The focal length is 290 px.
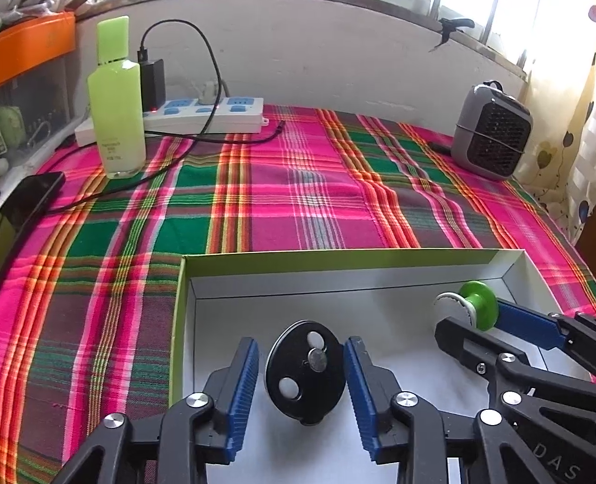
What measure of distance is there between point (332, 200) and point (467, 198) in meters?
0.18

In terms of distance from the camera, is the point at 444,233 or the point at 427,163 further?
the point at 427,163

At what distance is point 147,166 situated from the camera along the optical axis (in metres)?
0.25

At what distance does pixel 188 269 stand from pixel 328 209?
0.419 feet

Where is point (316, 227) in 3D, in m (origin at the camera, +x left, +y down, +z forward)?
(-0.013, -0.011, 0.208)

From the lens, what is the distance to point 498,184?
0.36 metres

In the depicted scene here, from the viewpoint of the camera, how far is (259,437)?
0.337 feet

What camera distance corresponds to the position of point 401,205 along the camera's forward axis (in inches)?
9.71

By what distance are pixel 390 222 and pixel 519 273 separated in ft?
0.39

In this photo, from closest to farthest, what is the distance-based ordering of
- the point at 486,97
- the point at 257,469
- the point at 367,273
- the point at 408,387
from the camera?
the point at 257,469, the point at 408,387, the point at 367,273, the point at 486,97

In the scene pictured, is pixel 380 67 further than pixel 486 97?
Yes

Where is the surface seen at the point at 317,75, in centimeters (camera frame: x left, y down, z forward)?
(-3.5, -30.0, 45.2)

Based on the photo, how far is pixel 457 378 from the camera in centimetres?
13.2

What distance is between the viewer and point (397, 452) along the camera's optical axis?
59mm

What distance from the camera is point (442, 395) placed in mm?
125

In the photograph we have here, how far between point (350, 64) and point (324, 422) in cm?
52.9

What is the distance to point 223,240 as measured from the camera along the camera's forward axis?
186mm

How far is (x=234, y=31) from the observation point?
1.234ft

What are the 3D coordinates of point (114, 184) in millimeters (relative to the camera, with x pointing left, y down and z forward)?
(170, -58, 224)

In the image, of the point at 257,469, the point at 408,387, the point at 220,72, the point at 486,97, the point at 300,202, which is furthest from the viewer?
the point at 220,72

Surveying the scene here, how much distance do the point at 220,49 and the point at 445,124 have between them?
0.47 m

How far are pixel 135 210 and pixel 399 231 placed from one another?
0.21m

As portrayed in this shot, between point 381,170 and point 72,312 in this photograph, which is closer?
point 72,312
